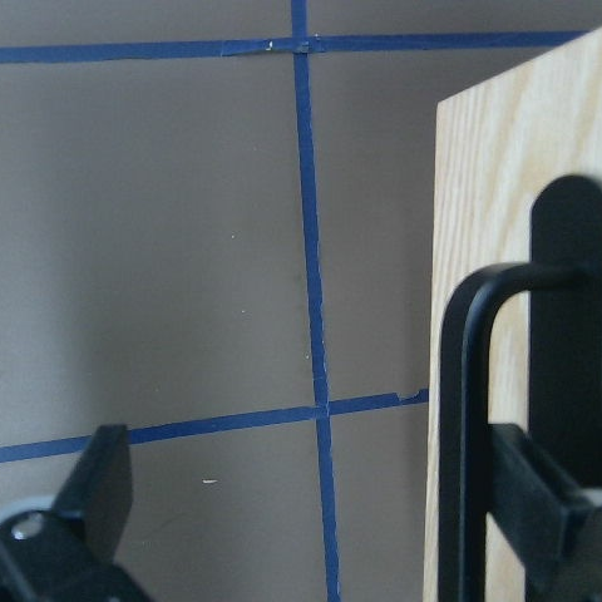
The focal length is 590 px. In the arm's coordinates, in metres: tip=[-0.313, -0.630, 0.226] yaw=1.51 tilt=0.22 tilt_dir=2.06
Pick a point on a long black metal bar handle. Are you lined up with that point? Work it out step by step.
Long black metal bar handle: at (465, 448)
Where the gripper would land: (223, 330)
Gap right in the image ≈ 0.032 m
Gap up in the image ≈ 0.005 m (measured parallel to the ground, though from here the point appears below the landing spot)
Image right, in the arm's axes = (cos(yaw), sin(yaw)) = (cos(1.51), sin(1.51)) = (0.061, 0.998)
Image up, in the arm's axes = (-sin(yaw), cos(yaw)) = (-0.998, 0.061)
Move = gap right × image right + gap up × image up = 0.032 × (0.061, 0.998) + 0.005 × (-0.998, 0.061) = (-0.003, 0.032) m
Target = tip + move = (-0.313, -0.630) + (-0.003, 0.032) = (-0.316, -0.598) m
Length of the move = √((-0.003)² + 0.032²) = 0.032 m
Lined up (within 0.02 m)? 0.032 ≥ 0.02, so no
